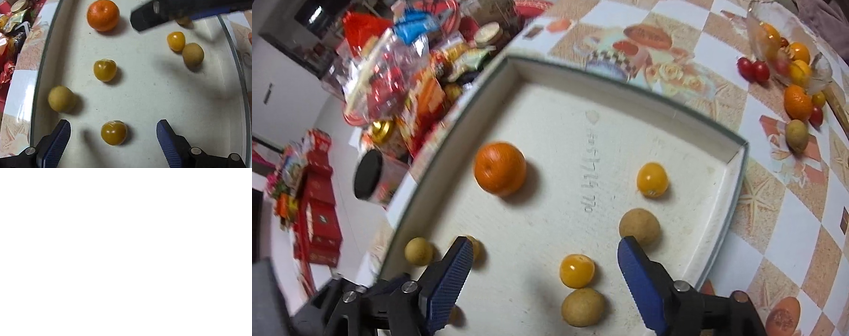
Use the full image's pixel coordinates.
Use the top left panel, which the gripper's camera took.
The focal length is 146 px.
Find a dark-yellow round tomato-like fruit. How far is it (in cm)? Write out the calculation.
Position in the image: (113, 132)
Endpoints: (100, 133), (127, 133)
Size in pixels = 127 − 100 = 27 px
Real size ≈ 2.3 cm
Depth = focal length × real size ÷ size in pixels = 146 × 2.3 ÷ 27 = 12.4 cm
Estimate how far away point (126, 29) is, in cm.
17.0
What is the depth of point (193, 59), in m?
0.132
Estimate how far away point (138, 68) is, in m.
0.152
